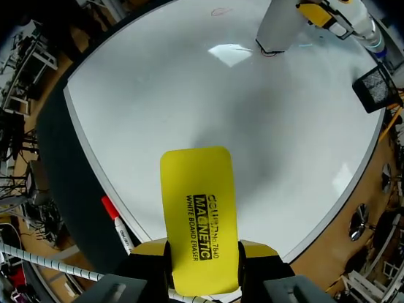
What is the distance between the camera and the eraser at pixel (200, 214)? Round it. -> 10 cm
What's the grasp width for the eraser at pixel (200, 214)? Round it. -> 5 cm
